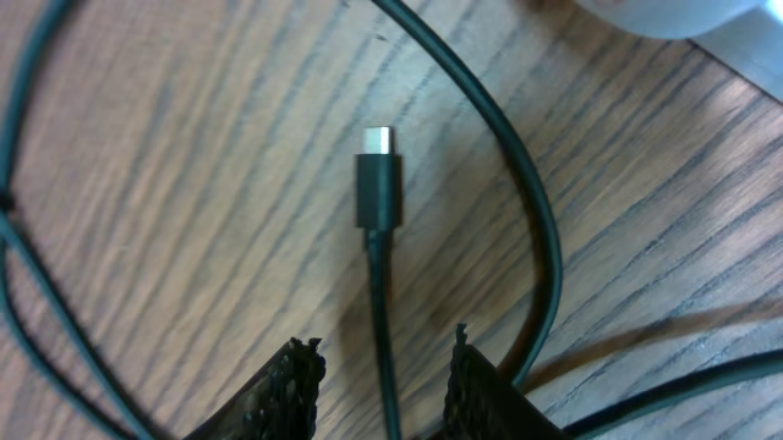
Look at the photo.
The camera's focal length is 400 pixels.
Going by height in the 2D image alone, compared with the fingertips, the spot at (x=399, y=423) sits lower.
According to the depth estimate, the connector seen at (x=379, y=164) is 4 inches from the camera.
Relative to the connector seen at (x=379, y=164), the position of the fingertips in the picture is lower.
